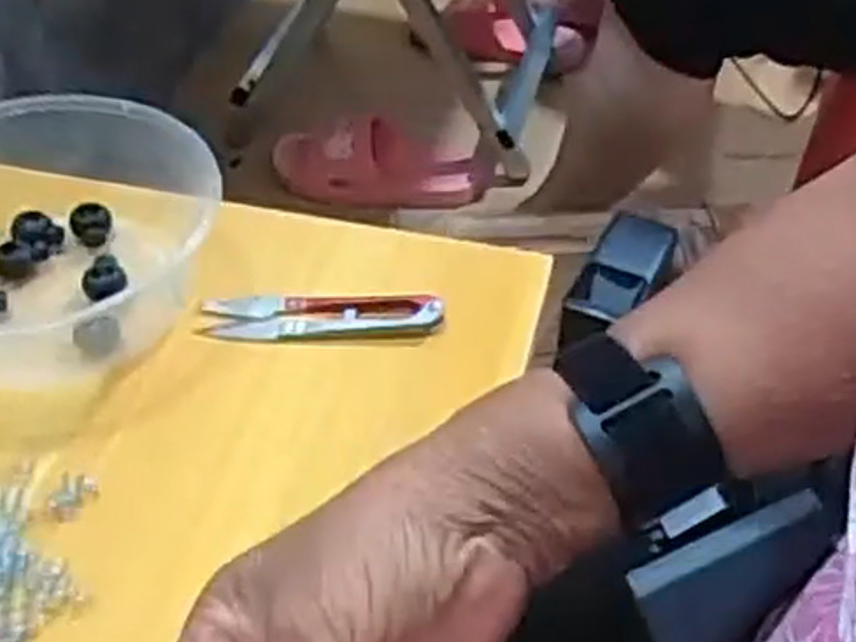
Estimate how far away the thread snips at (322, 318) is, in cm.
48.9
